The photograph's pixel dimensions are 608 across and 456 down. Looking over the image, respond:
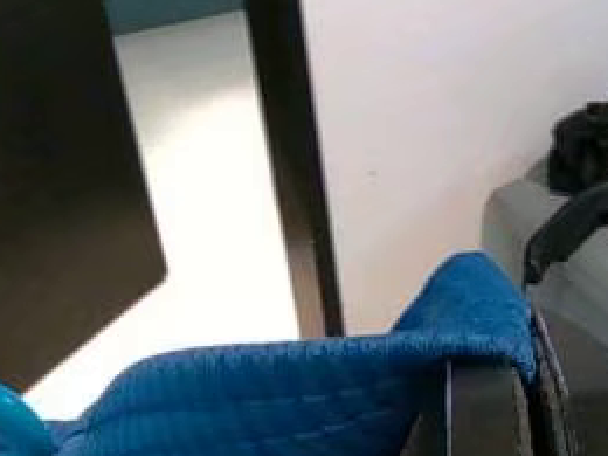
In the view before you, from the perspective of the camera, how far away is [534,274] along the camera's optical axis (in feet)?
3.92

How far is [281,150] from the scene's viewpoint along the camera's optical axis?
1278 mm

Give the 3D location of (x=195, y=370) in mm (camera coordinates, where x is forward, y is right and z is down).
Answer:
(101, -11, 15)

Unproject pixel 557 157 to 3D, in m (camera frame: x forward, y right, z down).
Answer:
(1.253, 0.347, -0.096)

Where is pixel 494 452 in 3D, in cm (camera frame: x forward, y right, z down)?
(7.7, 1.6, 1.9)

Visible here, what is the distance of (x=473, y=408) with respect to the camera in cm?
8.1

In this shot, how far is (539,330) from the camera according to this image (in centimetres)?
8.9

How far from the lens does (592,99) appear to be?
51.94 inches

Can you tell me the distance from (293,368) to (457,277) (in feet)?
0.08

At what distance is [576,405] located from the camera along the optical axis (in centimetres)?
8.1

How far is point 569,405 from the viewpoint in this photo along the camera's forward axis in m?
0.08

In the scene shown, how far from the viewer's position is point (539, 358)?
0.285ft

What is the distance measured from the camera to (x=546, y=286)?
1.24 m
